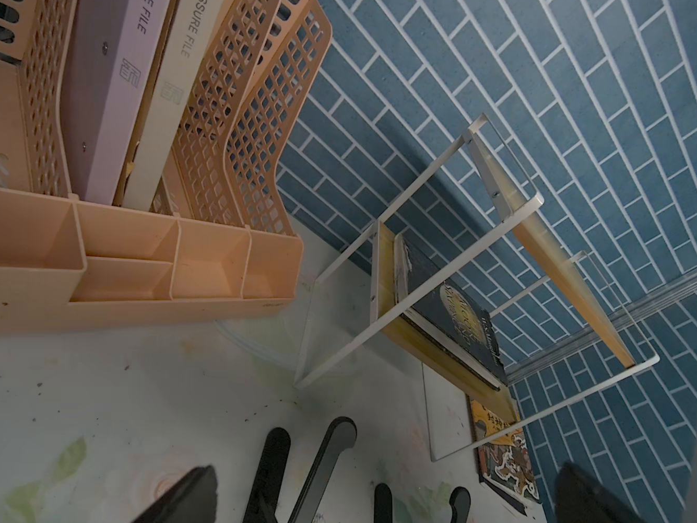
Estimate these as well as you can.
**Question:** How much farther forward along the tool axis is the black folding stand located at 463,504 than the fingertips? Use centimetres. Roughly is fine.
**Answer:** 17 cm.

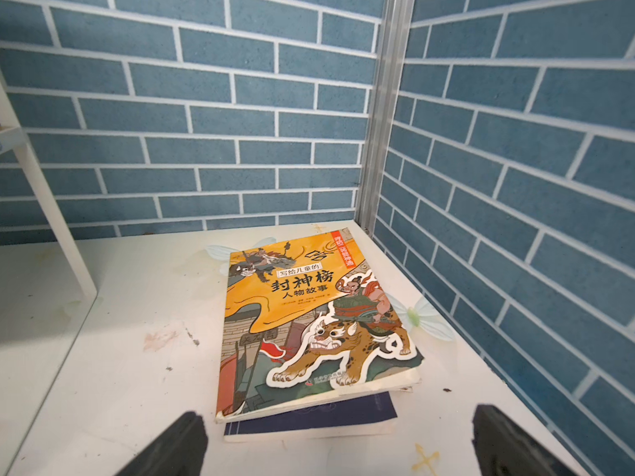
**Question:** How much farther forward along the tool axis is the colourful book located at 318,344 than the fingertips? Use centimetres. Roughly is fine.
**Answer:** 14 cm.

